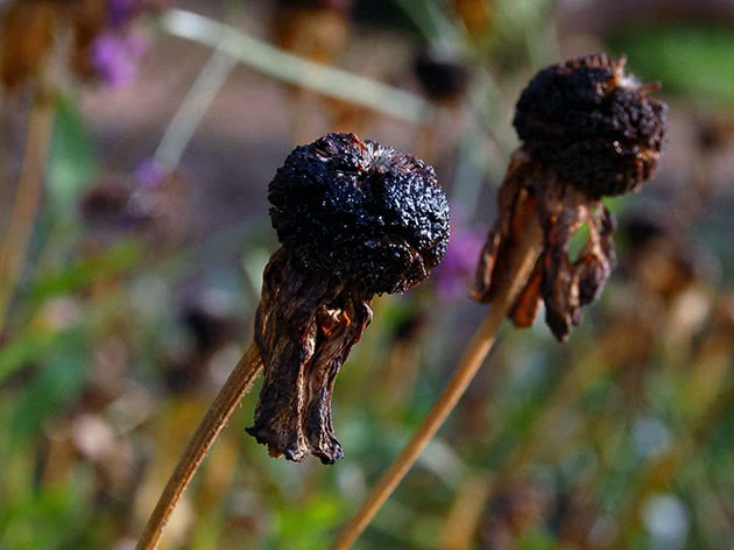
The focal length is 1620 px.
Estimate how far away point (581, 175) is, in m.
0.253
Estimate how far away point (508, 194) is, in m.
0.259
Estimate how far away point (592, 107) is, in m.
0.253
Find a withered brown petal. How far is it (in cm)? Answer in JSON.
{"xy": [303, 355], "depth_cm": 21.2}
